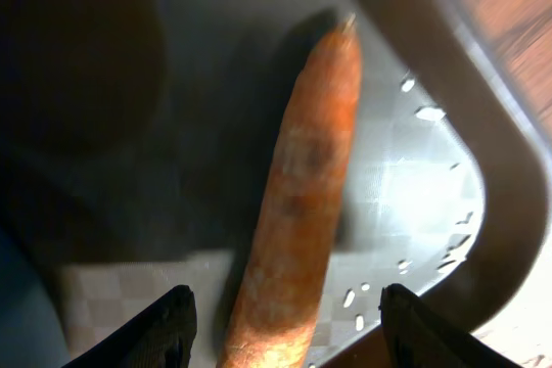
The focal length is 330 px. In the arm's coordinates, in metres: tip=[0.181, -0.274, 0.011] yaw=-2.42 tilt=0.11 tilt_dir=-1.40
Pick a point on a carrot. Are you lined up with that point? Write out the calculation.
Carrot: at (273, 322)
Going straight down, the gripper lands at: (282, 302)
Error right in the picture ≈ -0.002 m
Error up in the picture ≈ -0.002 m
Picture right, in the arm's axes = (cos(yaw), sin(yaw)) = (cos(-2.42), sin(-2.42)) = (-0.751, -0.661)
Picture up, in the arm's axes = (-sin(yaw), cos(yaw)) = (0.661, -0.751)
Move = error right × picture right + error up × picture up = -0.002 × (-0.751, -0.661) + (-0.002) × (0.661, -0.751) = (0.000, 0.003) m
New position = tip + move = (0.181, -0.274) + (0.000, 0.003) = (0.181, -0.271) m
Distance to move = √(0.000² + 0.003²) = 0.003 m
Lined up (within 0.02 m)? 0.003 < 0.02, so yes
